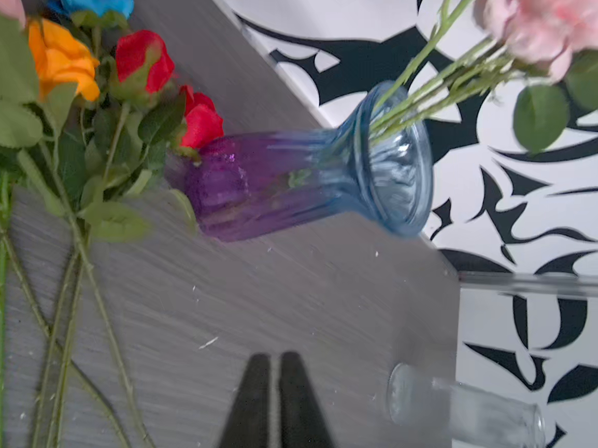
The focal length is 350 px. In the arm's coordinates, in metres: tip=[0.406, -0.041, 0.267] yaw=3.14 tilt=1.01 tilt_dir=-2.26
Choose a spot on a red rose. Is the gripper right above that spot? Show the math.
Red rose: pixel (140, 42)
Spot straight below the gripper: (40, 309)
Gap right in the picture ~ 0.028 m
Gap up in the picture ~ 0.194 m
Picture right, in the arm's axes = (cos(yaw), sin(yaw)) = (cos(3.14), sin(3.14)) = (-1.000, 0.002)
Picture up, in the arm's axes = (-sin(yaw), cos(yaw)) = (-0.002, -1.000)
Move = gap right * picture right + gap up * picture up = 0.028 * (-1.000, 0.002) + 0.194 * (-0.002, -1.000) = (-0.028, -0.194) m
New position = tip + move = (0.406, -0.041) + (-0.028, -0.194) = (0.378, -0.235) m
Length of the move = sqrt((-0.028)**2 + (-0.194)**2) = 0.196 m
Lined up (within 0.02 m)? 0.196 >= 0.02, so no
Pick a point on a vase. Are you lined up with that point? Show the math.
Vase: pixel (264, 182)
Spot straight below the gripper: (40, 309)
Gap right in the picture ~ 0.129 m
Gap up in the picture ~ 0.095 m
Picture right, in the arm's axes = (cos(yaw), sin(yaw)) = (cos(3.14), sin(3.14)) = (-1.000, 0.002)
Picture up, in the arm's axes = (-sin(yaw), cos(yaw)) = (-0.002, -1.000)
Move = gap right * picture right + gap up * picture up = 0.129 * (-1.000, 0.002) + 0.095 * (-0.002, -1.000) = (-0.129, -0.095) m
New position = tip + move = (0.406, -0.041) + (-0.129, -0.095) = (0.277, -0.136) m
Length of the move = sqrt((-0.129)**2 + (-0.095)**2) = 0.160 m
Lined up (within 0.02 m)? 0.160 >= 0.02, so no
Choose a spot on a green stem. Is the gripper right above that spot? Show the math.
Green stem: pixel (60, 186)
Spot straight below the gripper: (40, 309)
Gap right in the picture ~ -0.005 m (measured parallel to the ground, though from here the point appears right of the landing spot)
Gap up in the picture ~ 0.084 m
Picture right, in the arm's axes = (cos(yaw), sin(yaw)) = (cos(3.14), sin(3.14)) = (-1.000, 0.002)
Picture up, in the arm's axes = (-sin(yaw), cos(yaw)) = (-0.002, -1.000)
Move = gap right * picture right + gap up * picture up = -0.005 * (-1.000, 0.002) + 0.084 * (-0.002, -1.000) = (0.005, -0.084) m
New position = tip + move = (0.406, -0.041) + (0.005, -0.084) = (0.411, -0.125) m
Length of the move = sqrt(0.005**2 + (-0.084)**2) = 0.084 m
Lined up (within 0.02 m)? 0.084 >= 0.02, so no
